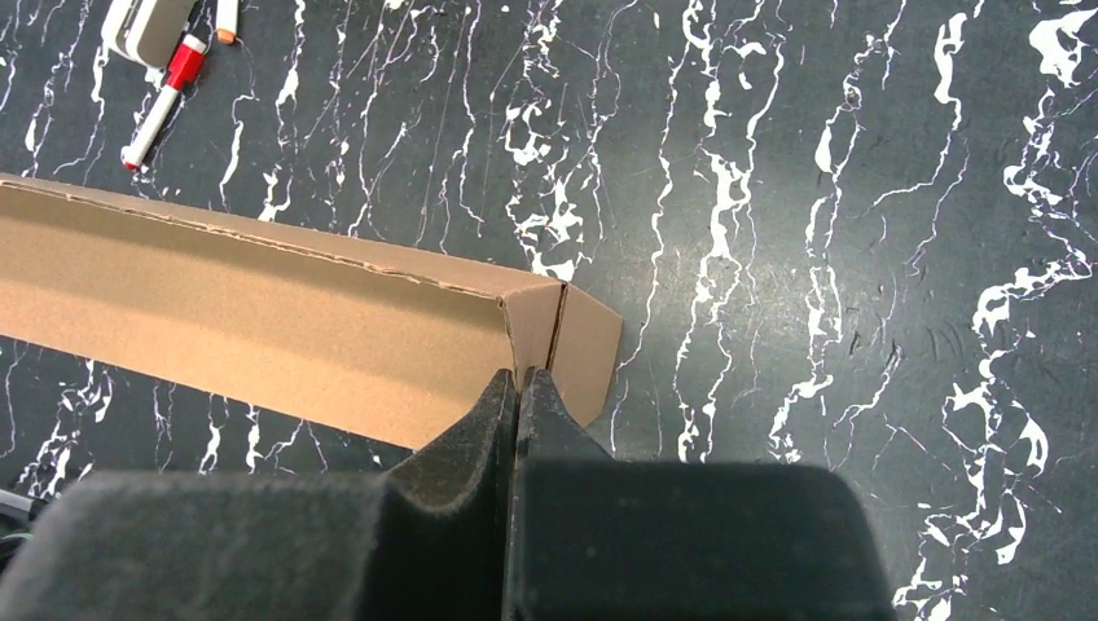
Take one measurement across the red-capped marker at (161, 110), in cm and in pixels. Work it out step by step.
Actual size ≈ 11.3 cm
Edges: (130, 170), (198, 39)
Size in pixels = √((198 − 130)² + (170 − 39)²) = 148 px
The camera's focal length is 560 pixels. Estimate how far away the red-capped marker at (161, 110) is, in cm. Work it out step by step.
Distance from the camera = focal length × actual size / size in pixels = 560 × 11.3 / 148 = 42.8 cm
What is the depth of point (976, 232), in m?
0.309
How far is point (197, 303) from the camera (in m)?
0.193
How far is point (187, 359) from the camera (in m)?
0.195
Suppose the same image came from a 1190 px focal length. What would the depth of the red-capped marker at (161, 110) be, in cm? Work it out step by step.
Distance from the camera = focal length × actual size / size in pixels = 1190 × 11.3 / 148 = 90.9 cm
